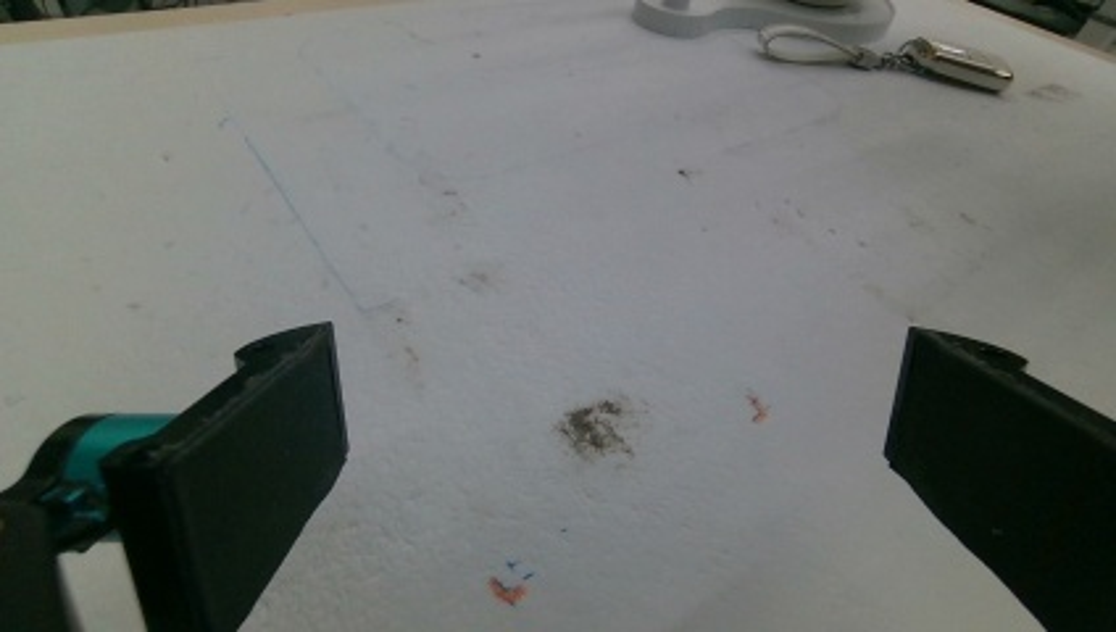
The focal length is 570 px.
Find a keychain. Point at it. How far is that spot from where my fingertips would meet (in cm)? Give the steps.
Where the fingertips would meet: at (610, 348), depth ≈ 11.2 cm
Keychain: at (933, 59), depth ≈ 40.3 cm
Forward = object depth - fingertip depth = 40.3 - 11.2 = 29.1 cm
Right of the fingertips ≈ 25.8 cm
Down from the fingertips ≈ -18.8 cm
Total distance = √(forward² + right² + down²) = √(29.1² + 25.8² + (-18.8)²) = 43.2 cm
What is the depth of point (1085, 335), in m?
0.233
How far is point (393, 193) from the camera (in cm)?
24.2
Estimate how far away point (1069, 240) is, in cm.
28.1
